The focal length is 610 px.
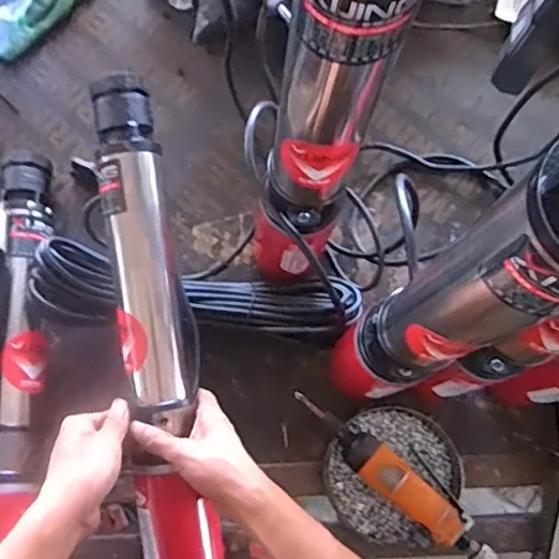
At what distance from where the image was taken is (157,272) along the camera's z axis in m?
0.579

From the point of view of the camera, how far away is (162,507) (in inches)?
22.23

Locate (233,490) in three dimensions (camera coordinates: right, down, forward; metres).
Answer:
(-0.038, 0.175, 0.487)

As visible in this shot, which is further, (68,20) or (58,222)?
(68,20)

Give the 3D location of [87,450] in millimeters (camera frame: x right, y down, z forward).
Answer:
(-157, 140, 477)

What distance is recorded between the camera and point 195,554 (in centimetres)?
56.1

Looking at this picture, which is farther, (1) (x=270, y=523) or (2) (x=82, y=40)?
(2) (x=82, y=40)

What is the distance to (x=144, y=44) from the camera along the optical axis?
2.630 ft

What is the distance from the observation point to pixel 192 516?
1.861 ft

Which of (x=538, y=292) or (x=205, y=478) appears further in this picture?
(x=205, y=478)

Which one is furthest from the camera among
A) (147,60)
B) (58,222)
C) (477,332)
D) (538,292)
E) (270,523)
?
(147,60)

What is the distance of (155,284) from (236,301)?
0.103 m

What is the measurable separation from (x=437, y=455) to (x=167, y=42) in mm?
602

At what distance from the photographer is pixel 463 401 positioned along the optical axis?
0.693 meters

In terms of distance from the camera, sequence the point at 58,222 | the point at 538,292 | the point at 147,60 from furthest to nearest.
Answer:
the point at 147,60
the point at 58,222
the point at 538,292

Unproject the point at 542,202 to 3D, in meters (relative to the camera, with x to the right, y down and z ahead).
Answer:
(0.099, -0.028, 0.242)

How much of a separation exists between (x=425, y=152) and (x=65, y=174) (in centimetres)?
43.9

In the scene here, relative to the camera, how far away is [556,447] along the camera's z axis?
66.4cm

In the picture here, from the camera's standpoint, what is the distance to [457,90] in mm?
803

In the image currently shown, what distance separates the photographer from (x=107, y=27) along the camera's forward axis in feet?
2.648

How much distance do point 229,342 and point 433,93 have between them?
1.339 ft

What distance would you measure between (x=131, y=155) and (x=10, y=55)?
12.97 inches

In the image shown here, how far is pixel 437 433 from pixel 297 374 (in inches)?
6.41
